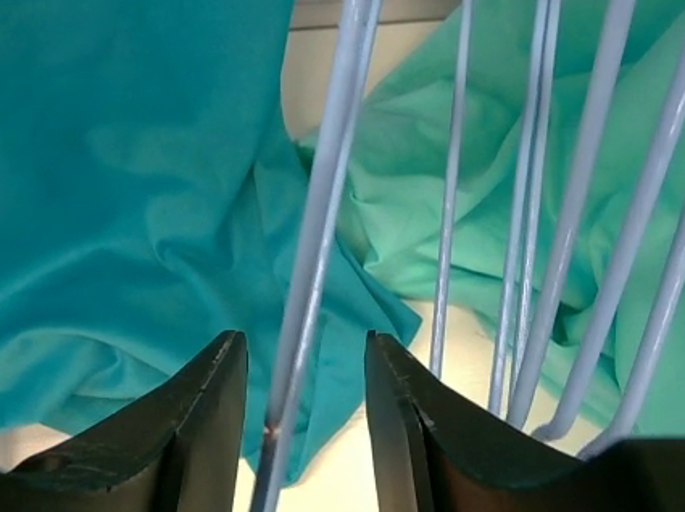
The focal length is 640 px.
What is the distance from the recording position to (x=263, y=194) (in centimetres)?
39.6

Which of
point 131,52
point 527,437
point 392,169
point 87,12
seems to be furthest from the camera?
point 392,169

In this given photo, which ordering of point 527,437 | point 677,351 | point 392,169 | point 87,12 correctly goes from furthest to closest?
point 392,169, point 677,351, point 87,12, point 527,437

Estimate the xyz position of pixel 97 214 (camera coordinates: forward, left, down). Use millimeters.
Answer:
(377, 149, -25)

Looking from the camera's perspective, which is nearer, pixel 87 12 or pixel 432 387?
pixel 432 387

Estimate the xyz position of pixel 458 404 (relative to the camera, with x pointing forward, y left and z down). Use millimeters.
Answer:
(97, -17, 22)

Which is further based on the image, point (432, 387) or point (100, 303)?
point (100, 303)

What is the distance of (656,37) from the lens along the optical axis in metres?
0.301

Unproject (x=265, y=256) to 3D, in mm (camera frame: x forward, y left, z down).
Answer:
(410, 50, 0)

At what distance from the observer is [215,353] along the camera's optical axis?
0.123 metres

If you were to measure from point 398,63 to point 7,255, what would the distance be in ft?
0.977

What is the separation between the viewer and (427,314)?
17.07 inches

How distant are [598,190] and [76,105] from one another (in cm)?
29.8

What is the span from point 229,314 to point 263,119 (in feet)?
0.404

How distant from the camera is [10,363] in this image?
1.195ft

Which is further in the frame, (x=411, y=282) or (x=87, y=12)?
(x=411, y=282)

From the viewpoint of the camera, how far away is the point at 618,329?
1.286 ft

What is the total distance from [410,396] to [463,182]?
0.321m

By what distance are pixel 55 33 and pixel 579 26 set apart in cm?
28.6

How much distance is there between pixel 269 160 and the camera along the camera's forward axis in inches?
15.51

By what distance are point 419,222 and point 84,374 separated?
222mm

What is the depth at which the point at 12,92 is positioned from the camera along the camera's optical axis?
25.9cm

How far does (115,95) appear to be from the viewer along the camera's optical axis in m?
0.308
